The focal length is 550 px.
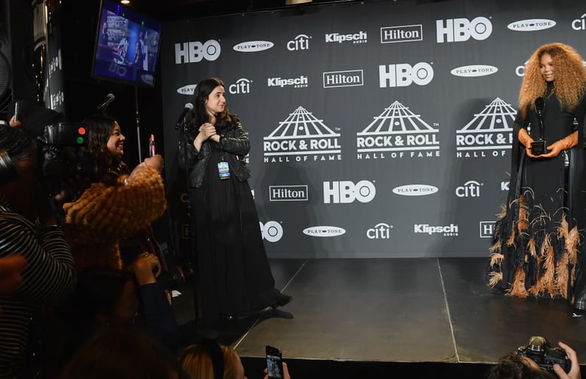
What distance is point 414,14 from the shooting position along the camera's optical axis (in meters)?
5.37

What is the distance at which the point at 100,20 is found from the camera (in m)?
4.34

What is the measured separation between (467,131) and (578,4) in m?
1.52

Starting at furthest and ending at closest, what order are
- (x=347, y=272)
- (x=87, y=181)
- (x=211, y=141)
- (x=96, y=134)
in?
(x=347, y=272), (x=211, y=141), (x=96, y=134), (x=87, y=181)

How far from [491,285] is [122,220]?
9.80ft

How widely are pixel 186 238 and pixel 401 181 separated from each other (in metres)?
2.27

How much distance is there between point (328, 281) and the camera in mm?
4681

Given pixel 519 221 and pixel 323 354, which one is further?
pixel 519 221

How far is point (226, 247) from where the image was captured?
3.72 meters

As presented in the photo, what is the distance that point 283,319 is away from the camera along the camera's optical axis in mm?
3684

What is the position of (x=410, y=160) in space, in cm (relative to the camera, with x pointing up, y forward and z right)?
(29, 542, 117)

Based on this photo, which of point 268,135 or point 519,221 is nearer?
point 519,221

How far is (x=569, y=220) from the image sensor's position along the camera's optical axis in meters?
3.71

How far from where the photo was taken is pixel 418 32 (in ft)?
17.7

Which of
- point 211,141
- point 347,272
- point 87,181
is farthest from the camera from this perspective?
point 347,272

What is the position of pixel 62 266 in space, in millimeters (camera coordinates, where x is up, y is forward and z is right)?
(-214, 1521, -637)

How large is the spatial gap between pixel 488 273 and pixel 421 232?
129cm

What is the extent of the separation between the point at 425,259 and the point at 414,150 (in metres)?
1.08

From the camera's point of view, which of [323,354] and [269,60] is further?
[269,60]

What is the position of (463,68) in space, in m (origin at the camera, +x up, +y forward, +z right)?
(1.19, 5.30, 1.67)

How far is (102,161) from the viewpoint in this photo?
8.36 ft

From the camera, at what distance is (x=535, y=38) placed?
5136mm

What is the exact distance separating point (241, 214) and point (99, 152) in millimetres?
1254
